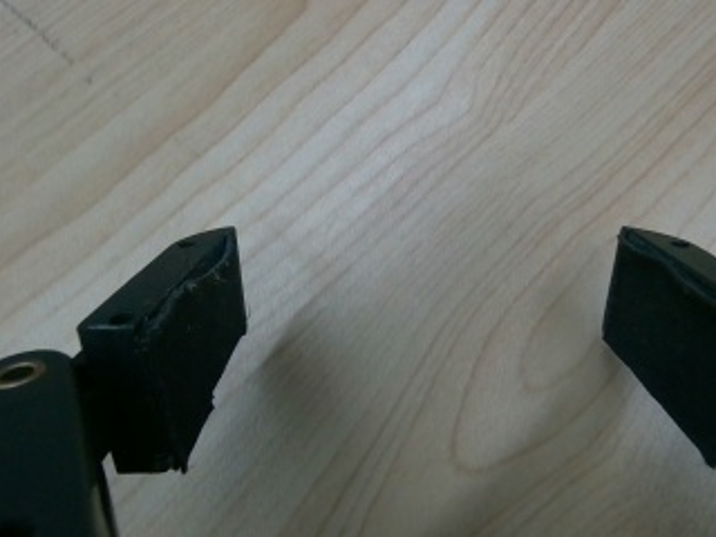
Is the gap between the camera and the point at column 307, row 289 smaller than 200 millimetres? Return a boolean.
True
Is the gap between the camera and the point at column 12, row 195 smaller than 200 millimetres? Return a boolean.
True
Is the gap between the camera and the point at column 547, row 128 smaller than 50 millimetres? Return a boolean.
False
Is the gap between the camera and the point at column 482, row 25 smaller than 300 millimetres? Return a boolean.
True
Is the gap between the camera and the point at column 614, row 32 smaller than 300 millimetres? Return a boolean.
True
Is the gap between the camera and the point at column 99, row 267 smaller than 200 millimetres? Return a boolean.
True
